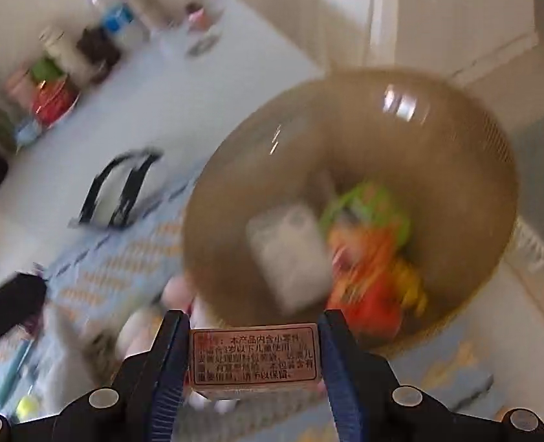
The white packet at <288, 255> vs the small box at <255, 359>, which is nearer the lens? small box
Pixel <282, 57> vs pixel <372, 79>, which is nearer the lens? pixel <372, 79>
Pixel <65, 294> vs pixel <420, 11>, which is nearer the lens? pixel <65, 294>
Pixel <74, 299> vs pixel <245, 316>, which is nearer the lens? pixel <245, 316>
